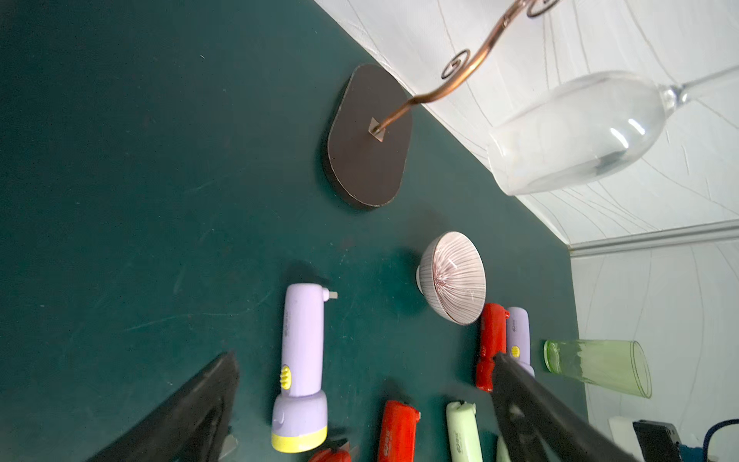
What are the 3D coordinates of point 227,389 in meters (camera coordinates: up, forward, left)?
(-0.053, 0.088, 0.047)

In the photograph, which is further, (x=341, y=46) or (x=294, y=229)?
(x=341, y=46)

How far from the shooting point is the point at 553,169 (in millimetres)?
186

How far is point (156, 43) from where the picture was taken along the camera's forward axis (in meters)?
0.239

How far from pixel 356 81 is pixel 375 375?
13.88 inches

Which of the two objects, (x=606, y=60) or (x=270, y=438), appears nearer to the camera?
(x=270, y=438)

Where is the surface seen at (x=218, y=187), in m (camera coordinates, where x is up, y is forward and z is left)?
(0.032, 0.243, 0.138)

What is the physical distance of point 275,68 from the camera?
1.010 ft

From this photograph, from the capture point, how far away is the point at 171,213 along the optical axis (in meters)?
0.218

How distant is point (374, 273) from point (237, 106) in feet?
0.766

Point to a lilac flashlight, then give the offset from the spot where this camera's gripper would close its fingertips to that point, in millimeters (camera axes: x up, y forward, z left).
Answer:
[301,360], offset (-60, 125, 54)

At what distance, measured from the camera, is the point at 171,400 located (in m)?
0.072

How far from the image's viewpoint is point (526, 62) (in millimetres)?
388

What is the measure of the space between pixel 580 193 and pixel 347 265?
1.990 ft

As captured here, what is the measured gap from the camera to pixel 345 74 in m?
0.375

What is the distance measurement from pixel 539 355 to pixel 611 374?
0.105 meters

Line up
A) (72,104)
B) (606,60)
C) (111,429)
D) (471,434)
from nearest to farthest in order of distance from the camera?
1. (111,429)
2. (72,104)
3. (471,434)
4. (606,60)

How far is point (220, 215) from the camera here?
0.239m
